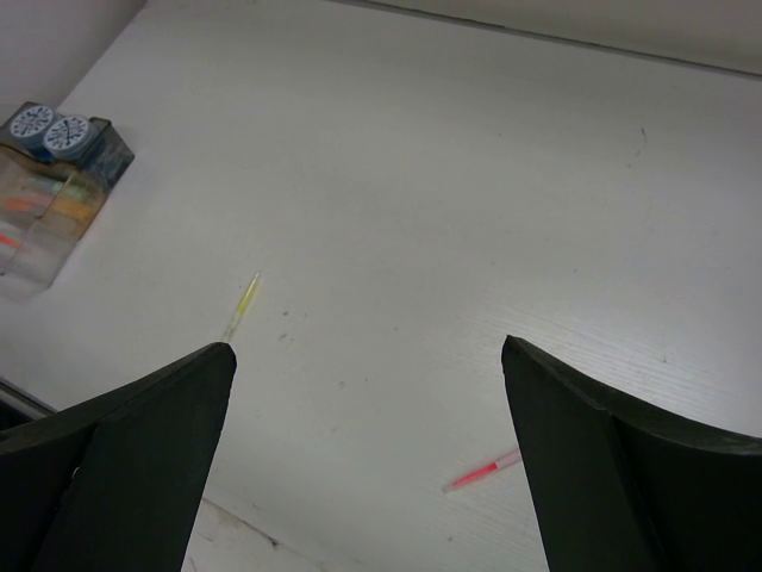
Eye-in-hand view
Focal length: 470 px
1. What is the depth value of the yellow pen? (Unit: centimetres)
55.1 centimetres
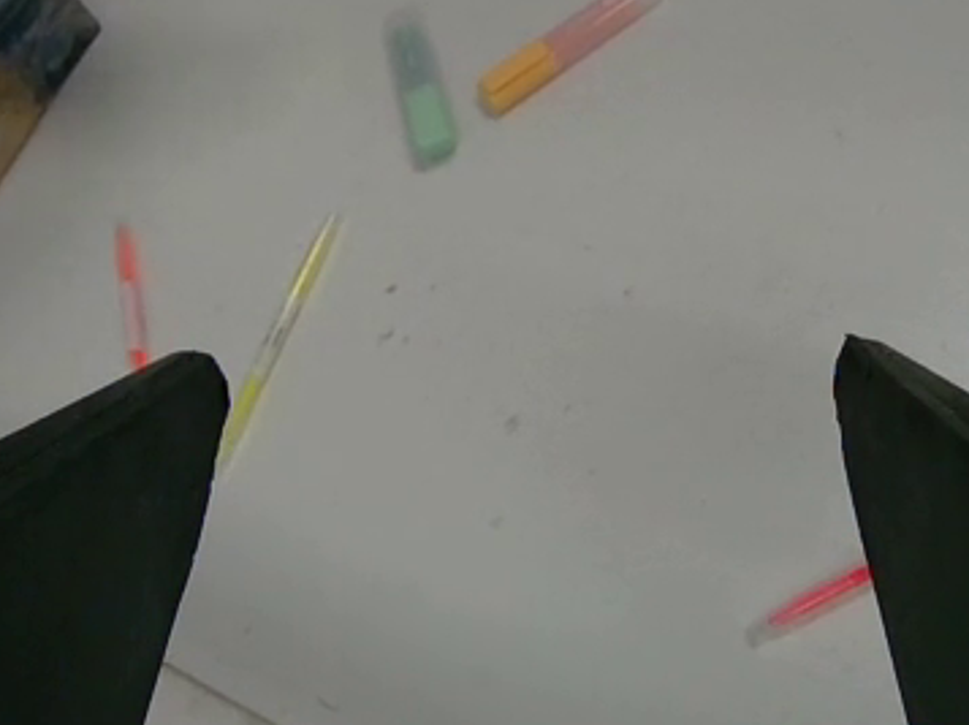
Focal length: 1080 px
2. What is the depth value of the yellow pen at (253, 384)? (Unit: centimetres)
55.6 centimetres
